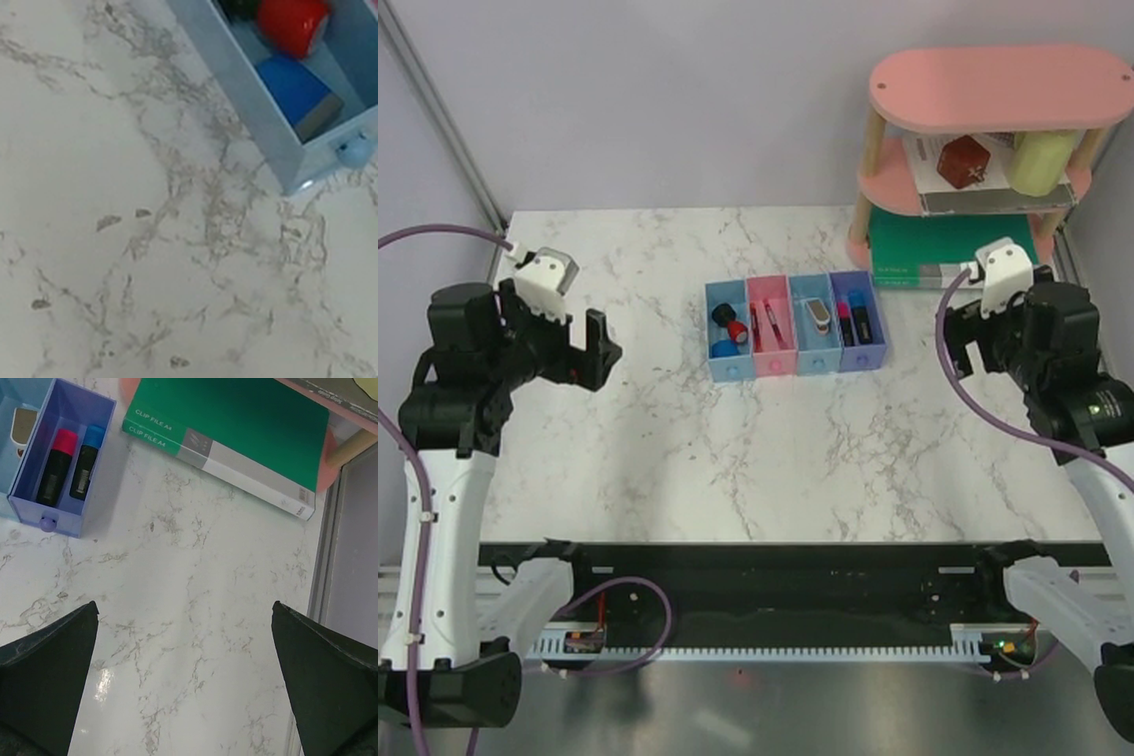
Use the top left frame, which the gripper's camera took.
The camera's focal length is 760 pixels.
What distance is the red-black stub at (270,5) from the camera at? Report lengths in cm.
Close to 45.2 cm.

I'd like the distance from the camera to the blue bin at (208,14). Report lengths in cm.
Depth: 42.5 cm.

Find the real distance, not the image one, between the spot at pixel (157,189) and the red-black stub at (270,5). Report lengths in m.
It comes to 0.122 m.

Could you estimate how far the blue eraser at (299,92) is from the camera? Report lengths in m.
Maybe 0.452 m.

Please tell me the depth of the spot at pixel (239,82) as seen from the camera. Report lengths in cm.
Roughly 43.5 cm from the viewpoint.

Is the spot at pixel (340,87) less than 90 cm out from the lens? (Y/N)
Y

